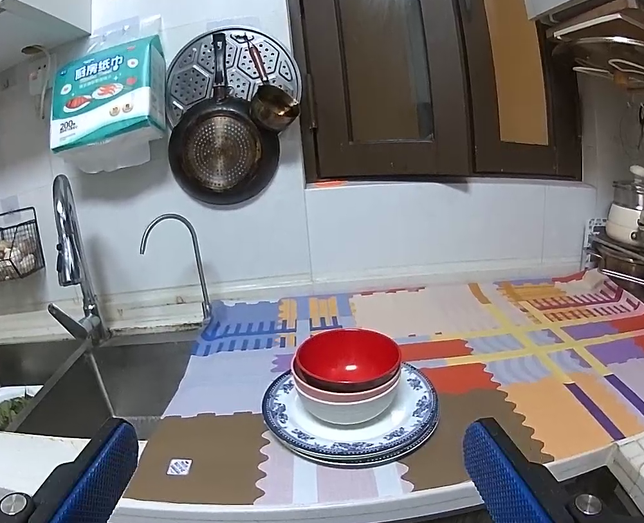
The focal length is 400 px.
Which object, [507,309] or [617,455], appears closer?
[617,455]

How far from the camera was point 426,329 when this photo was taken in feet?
2.235

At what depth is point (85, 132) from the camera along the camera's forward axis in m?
0.610

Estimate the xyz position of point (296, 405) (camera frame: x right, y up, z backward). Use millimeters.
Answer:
(-30, -175, -458)

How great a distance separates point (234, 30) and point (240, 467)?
762 millimetres

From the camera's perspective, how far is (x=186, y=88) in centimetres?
71.3

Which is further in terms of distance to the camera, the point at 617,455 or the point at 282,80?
the point at 282,80

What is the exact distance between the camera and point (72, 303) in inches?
32.31

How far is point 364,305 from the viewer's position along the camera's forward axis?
2.599ft

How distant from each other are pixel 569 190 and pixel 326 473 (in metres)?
0.859

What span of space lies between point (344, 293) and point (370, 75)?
1.588ft

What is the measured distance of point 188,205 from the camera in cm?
78.7

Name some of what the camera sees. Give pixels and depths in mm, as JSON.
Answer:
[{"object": "colourful mat", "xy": [550, 386], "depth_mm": 469}, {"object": "red bowl", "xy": [347, 358], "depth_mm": 466}, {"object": "pan", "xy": [223, 154], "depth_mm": 722}, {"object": "double sink", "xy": [48, 386], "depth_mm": 572}, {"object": "white bowl", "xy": [347, 406], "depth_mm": 385}]

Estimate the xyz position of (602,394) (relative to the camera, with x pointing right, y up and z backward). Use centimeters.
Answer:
(39.8, -17.1, -43.0)

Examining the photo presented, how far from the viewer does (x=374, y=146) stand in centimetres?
80.5

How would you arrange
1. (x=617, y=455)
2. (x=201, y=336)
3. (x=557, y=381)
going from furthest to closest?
(x=201, y=336) > (x=557, y=381) > (x=617, y=455)

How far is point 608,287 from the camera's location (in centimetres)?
75.0

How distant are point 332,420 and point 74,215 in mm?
585
